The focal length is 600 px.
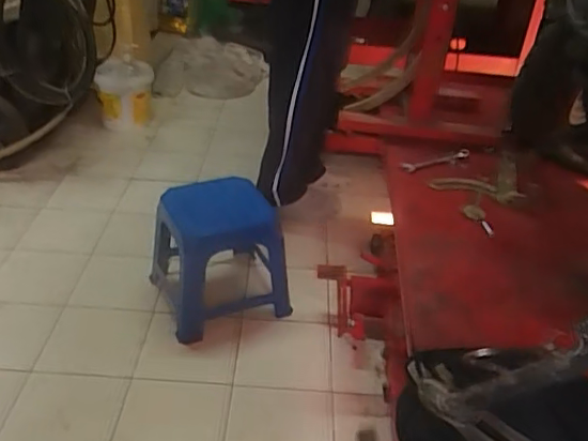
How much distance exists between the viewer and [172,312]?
1.33m

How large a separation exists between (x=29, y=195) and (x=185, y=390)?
0.82 metres

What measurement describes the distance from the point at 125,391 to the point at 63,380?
0.12 meters

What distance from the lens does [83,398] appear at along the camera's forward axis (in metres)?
1.13

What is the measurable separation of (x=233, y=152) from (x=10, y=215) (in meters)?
0.68

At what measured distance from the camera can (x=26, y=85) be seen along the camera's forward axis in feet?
5.08

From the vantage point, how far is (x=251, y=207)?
1249mm

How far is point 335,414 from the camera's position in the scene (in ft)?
3.77

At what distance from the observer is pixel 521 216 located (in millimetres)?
873

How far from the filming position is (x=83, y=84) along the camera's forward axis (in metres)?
1.54

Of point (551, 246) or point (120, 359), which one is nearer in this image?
point (551, 246)

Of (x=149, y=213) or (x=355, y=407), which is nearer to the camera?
(x=355, y=407)

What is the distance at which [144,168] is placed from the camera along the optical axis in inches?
71.12

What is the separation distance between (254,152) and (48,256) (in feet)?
2.42

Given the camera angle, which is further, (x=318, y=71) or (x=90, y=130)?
(x=90, y=130)

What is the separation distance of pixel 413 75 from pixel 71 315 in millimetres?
870

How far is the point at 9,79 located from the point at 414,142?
1.10 meters

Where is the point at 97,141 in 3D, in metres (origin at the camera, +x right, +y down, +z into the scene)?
(-0.628, -0.252, 1.931)

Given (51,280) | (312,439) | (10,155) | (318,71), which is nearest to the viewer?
(312,439)

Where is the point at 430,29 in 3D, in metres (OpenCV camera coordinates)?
(0.208, -0.291, 0.919)

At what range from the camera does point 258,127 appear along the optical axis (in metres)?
2.02

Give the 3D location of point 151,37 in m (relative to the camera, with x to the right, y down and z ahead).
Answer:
(-0.557, -0.711, 2.353)

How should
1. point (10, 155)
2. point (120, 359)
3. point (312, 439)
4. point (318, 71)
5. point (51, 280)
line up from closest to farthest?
point (312, 439)
point (120, 359)
point (51, 280)
point (318, 71)
point (10, 155)
